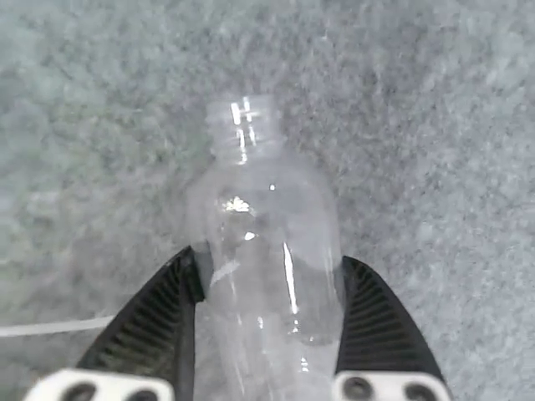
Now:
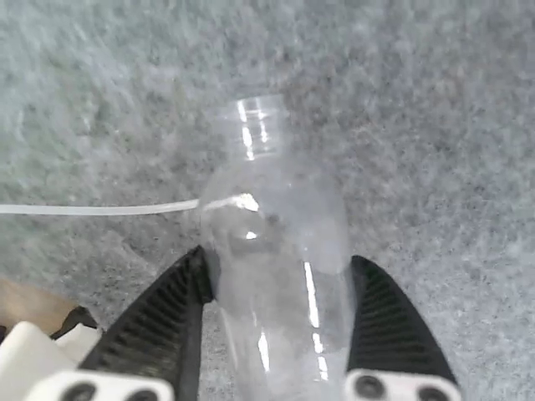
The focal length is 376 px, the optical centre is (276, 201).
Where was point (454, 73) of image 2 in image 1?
[314, 146]
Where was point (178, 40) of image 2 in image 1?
[51, 165]
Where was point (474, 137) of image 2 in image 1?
[346, 194]
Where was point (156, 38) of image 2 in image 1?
[29, 167]
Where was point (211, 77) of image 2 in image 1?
[91, 191]
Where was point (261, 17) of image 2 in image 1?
[128, 131]
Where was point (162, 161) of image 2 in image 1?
[56, 279]
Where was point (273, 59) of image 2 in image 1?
[149, 164]
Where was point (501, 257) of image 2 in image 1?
[402, 291]
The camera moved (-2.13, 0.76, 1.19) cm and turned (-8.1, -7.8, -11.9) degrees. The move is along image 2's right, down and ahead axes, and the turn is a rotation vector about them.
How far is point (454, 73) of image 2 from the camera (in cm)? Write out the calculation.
Same point in image 1: (314, 146)
Lens distortion: small
Without the rotation = (314, 146) rotated by (8.1, 7.8, 11.9) degrees = (385, 103)
Shift in x = 385 - 454 = -69 px
Pixels from centre = 385 - 276 = 109 px
Depth = (focal length * move right - pixels from centre * move ahead) / shift = (376 * (-2.13) - 109 * 1.19) / (-69) = (-800.88 - 129.71) / (-69) = -930.59 / (-69) = 13.5 cm
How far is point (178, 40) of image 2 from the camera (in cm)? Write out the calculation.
Same point in image 1: (51, 165)
Lens distortion: small
Without the rotation = (51, 165) rotated by (8.1, 7.8, 11.9) degrees = (127, 75)
Shift in x = 127 - 178 = -51 px
Pixels from centre = 127 - 276 = -149 px
Depth = (focal length * move right - pixels from centre * move ahead) / shift = (376 * (-2.13) - (-149) * 1.19) / (-51) = (-800.88 - (-177.31)) / (-51) = -623.57 / (-51) = 12.2 cm
